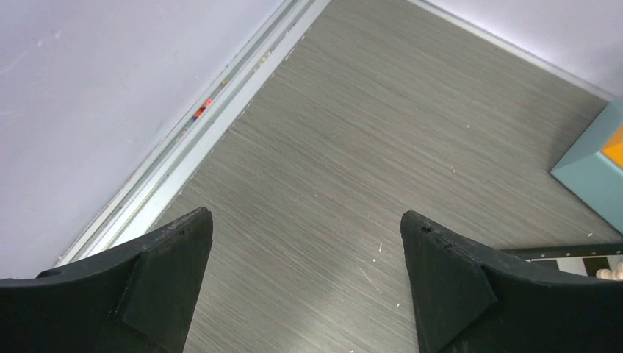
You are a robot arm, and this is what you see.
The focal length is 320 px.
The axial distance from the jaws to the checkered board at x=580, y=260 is 3.2in.
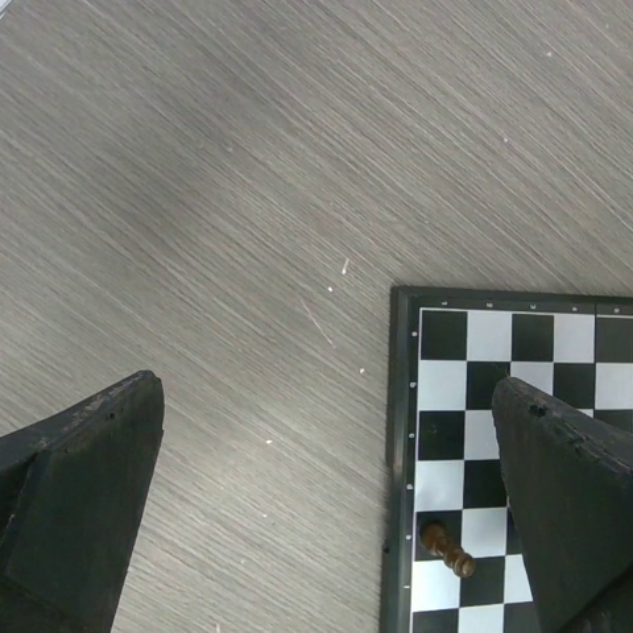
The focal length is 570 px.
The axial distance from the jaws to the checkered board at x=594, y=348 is 5.9in.
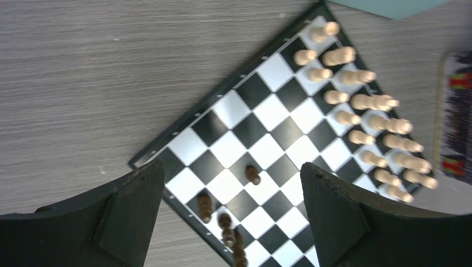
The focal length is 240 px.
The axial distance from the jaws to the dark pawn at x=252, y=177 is 2.0in.
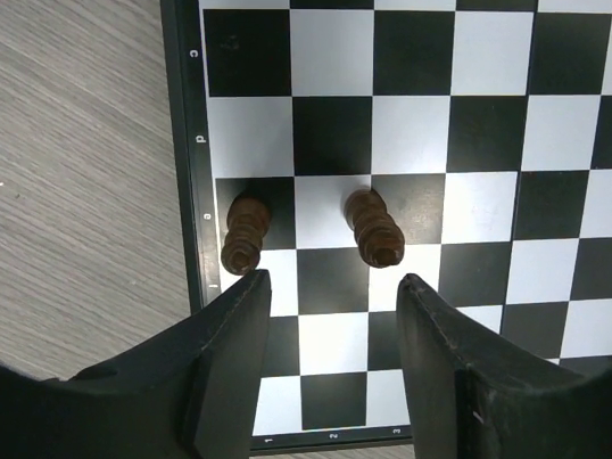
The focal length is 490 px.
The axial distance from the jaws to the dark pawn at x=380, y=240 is 0.6in.
